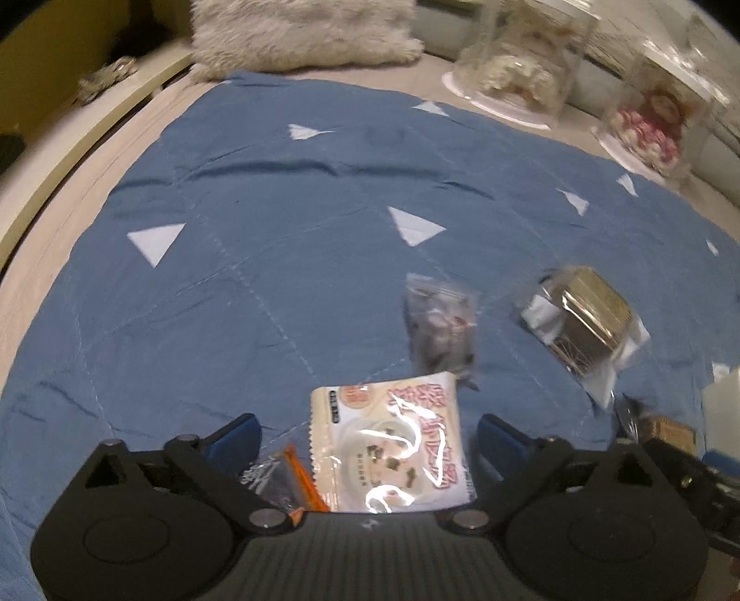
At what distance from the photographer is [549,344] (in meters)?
0.20

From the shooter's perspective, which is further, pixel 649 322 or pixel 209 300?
pixel 649 322

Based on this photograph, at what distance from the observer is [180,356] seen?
0.525 feet

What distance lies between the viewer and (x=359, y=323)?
0.611 feet

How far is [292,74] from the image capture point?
35.1 centimetres

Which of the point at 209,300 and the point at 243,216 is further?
the point at 243,216

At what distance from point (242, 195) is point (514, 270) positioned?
0.20 m

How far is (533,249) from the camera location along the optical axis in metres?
0.24

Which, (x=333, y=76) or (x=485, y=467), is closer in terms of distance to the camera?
(x=485, y=467)

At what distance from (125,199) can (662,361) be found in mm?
441

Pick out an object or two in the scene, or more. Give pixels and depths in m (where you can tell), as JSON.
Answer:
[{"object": "blue quilt", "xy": [278, 259], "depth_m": 0.197}, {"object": "curved wooden ledge", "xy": [69, 152]}, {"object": "orange packet", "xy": [296, 476], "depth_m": 0.141}, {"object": "white printed snack packet", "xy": [392, 453], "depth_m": 0.142}]

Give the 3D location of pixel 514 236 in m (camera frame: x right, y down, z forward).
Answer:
(0.111, -0.078, 0.241)

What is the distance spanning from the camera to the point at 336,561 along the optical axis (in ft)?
0.16

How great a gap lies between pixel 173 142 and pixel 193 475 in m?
0.28

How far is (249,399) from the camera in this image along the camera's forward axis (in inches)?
6.21

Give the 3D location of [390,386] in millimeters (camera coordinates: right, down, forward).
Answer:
(9, 23, 159)

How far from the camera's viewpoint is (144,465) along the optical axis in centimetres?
7.6

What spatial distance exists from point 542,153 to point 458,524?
15.29 inches
